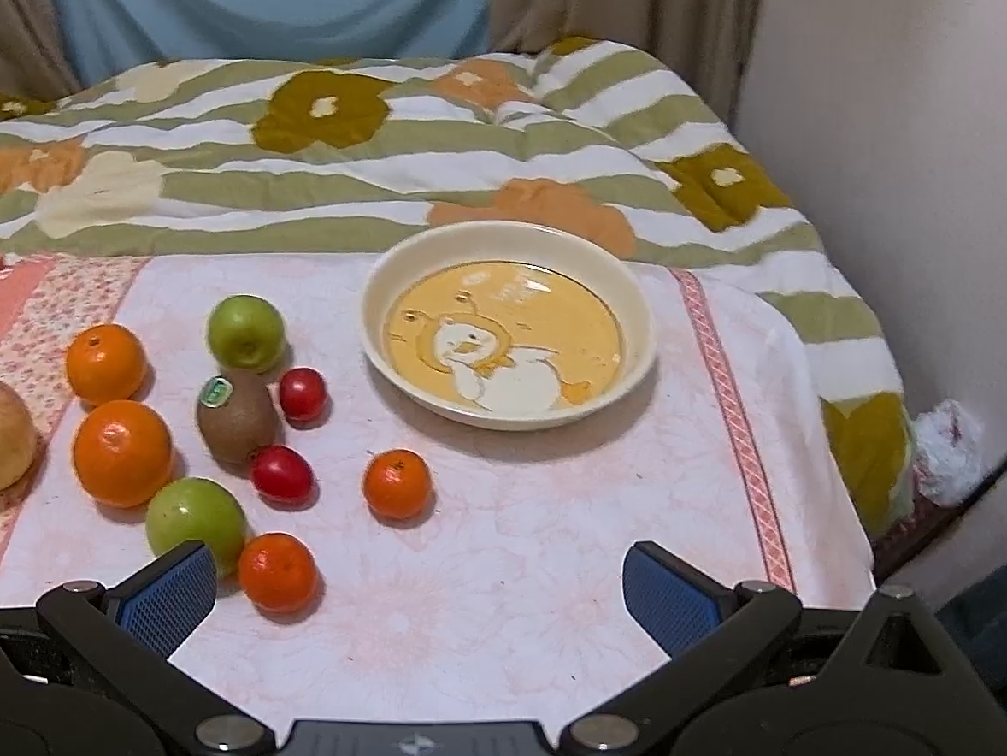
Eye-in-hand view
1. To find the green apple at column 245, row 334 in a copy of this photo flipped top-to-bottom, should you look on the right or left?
left
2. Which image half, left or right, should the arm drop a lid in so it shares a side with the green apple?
left
